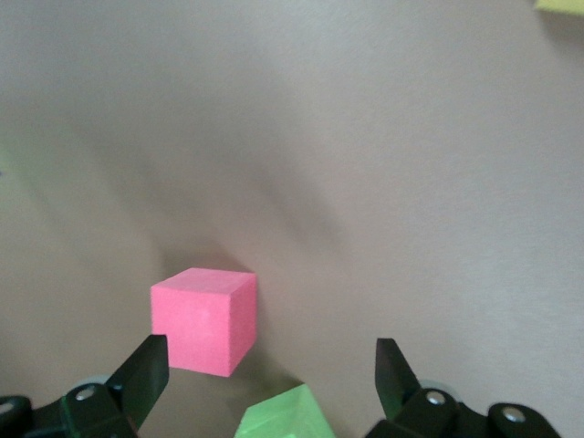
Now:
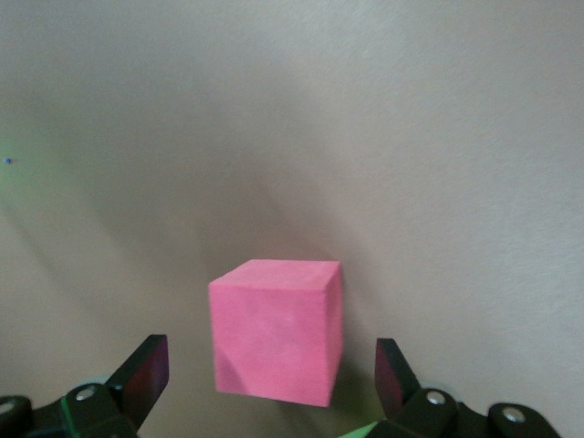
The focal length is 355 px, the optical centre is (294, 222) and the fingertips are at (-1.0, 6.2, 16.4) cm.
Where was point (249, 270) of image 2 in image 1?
[186, 276]
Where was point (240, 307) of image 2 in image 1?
[172, 305]
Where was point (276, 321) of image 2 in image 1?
[197, 316]
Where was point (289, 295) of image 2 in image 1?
[207, 297]
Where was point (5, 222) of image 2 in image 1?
out of view
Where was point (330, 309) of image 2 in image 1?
[237, 309]
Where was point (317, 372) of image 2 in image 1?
[222, 353]
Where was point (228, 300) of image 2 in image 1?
[164, 299]
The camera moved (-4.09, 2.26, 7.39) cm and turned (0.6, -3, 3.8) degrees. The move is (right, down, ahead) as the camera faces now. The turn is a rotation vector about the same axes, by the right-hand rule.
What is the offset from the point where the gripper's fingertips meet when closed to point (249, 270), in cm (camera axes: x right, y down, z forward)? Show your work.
In image 1: (186, 276)
Lens distortion: small
Corrected for the turn = (186, 276) rotated by (-0.6, 3, -3.8) degrees = (210, 285)
Parallax in x = 210 - 249 = -39 px
Pixels from centre = 210 - 294 = -84 px
Depth = (focal length * move right - pixels from centre * move ahead) / parallax = (355 * (-4.09) - (-84) * 7.39) / (-39) = (-1451.95 - (-620.76)) / (-39) = -831.19 / (-39) = 21.3 cm
Right of the camera = (x - centre x) * depth / focal length = (249 - 294) * 21.3 / 355 = -2.7 cm
Down from the camera = (y - centre y) * depth / focal length = (270 - 222) * 21.3 / 355 = 2.9 cm
From the fingertips = (right, down, depth) - fingertips = (-2.7, 2.9, 21.3) - (-1.0, 6.2, 16.4) = (-1.7, -3.3, 4.9) cm
Between the fingers? no
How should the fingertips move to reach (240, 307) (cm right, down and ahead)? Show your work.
In image 1: (172, 305)
Lens distortion: small
Corrected for the turn = (172, 305) rotated by (-0.6, 3, -3.8) degrees = (198, 315)
Parallax in x = 198 - 240 = -42 px
Pixels from centre = 198 - 294 = -96 px
Depth = (focal length * move right - pixels from centre * move ahead) / parallax = (355 * (-4.09) - (-96) * 7.39) / (-42) = (-1451.95 - (-709.44)) / (-42) = -742.51 / (-42) = 17.7 cm
Right of the camera = (x - centre x) * depth / focal length = (240 - 294) * 17.7 / 355 = -2.7 cm
Down from the camera = (y - centre y) * depth / focal length = (307 - 222) * 17.7 / 355 = 4.2 cm
From the fingertips = (right, down, depth) - fingertips = (-2.7, 4.2, 17.7) - (-1.0, 6.2, 16.4) = (-1.7, -2.0, 1.3) cm
Between the fingers? no
